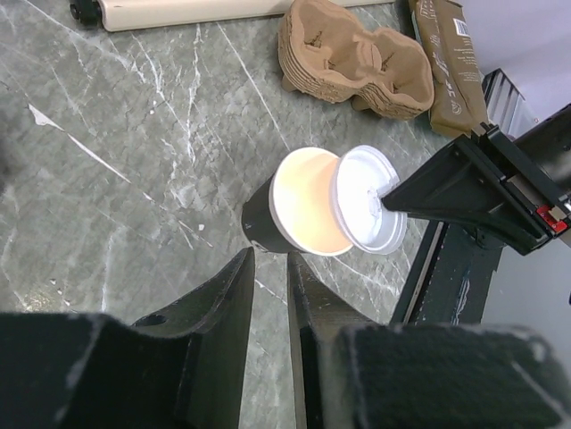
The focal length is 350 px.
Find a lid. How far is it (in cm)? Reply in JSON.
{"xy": [366, 176], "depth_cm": 29.2}
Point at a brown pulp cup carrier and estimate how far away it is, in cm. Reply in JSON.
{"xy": [334, 60], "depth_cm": 42.4}
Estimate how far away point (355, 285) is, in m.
0.42
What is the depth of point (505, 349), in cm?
3.2
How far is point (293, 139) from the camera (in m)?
0.41
